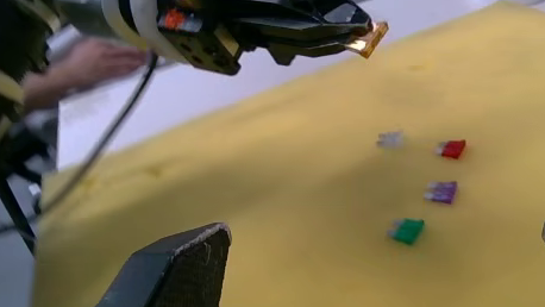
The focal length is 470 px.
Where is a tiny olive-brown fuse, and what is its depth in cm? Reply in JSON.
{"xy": [375, 33], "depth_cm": 21.6}
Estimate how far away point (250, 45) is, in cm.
24.6
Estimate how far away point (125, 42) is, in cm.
26.3
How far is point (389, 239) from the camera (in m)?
0.273
